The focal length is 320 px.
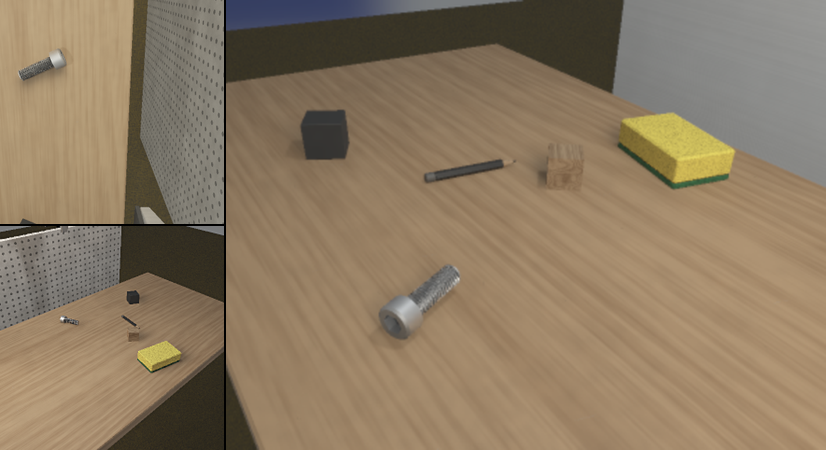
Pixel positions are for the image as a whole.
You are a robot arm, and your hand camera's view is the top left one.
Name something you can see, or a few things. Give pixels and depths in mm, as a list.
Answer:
- bolt (43,65): 407 mm

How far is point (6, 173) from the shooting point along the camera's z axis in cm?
48.2

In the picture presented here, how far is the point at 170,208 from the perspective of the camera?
3.310 ft

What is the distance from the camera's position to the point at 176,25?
90.1 centimetres

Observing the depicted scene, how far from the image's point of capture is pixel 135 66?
1.367m

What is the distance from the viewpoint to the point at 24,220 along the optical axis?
1.680 feet

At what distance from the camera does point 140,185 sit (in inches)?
62.42
